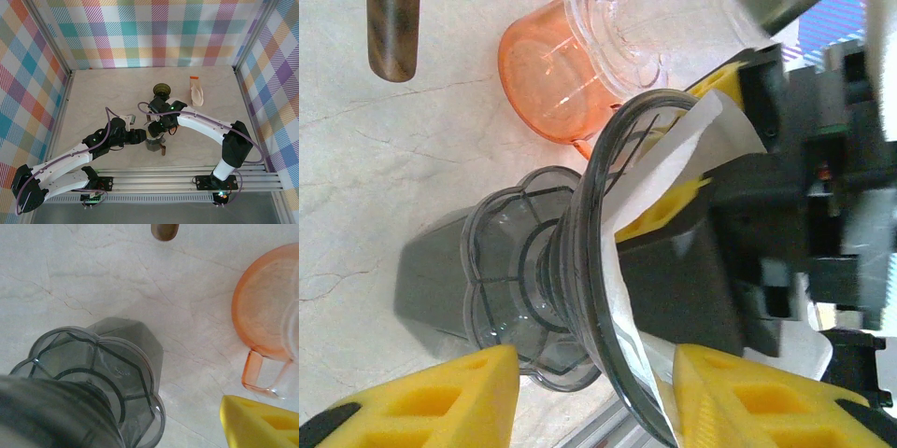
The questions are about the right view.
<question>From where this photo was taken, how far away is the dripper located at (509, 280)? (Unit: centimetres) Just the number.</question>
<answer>14.3</answer>
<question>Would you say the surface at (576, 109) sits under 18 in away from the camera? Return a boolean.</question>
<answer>true</answer>
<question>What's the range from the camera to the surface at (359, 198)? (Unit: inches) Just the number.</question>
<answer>7.8</answer>
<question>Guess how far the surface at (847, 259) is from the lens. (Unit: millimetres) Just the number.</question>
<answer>89</answer>
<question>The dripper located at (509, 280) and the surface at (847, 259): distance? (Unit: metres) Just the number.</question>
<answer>0.110</answer>
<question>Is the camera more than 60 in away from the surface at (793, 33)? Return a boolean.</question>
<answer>false</answer>
